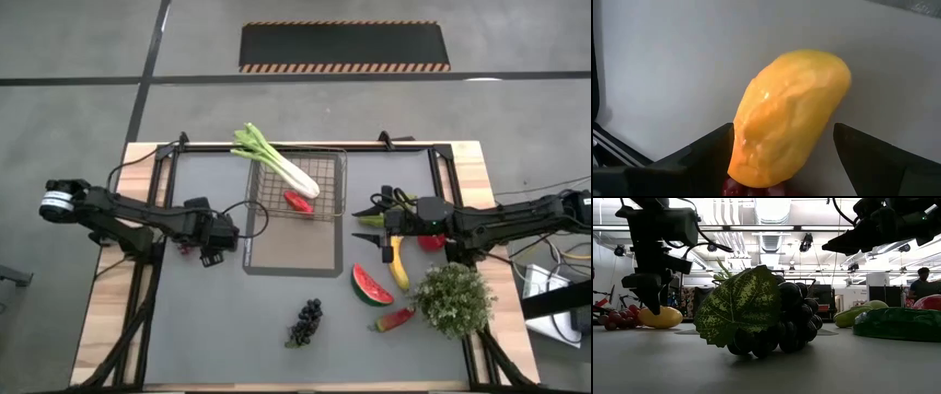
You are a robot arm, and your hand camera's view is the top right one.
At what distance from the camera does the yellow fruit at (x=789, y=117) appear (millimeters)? 99 millimeters
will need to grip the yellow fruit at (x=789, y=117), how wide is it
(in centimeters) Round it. 5 centimeters
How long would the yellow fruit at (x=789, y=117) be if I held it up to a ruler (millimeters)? 98 millimeters
